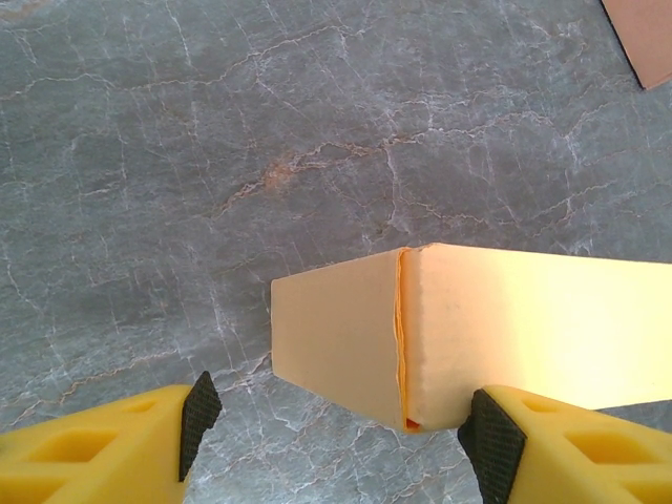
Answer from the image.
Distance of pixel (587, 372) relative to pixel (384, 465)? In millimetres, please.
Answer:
117 mm
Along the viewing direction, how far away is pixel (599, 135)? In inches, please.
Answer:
11.5 in
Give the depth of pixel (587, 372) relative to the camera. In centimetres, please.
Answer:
10.9 cm
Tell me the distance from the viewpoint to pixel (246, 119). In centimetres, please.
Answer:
18.5 cm
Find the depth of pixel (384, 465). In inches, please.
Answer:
7.6 in
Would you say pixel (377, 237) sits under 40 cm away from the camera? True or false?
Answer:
true
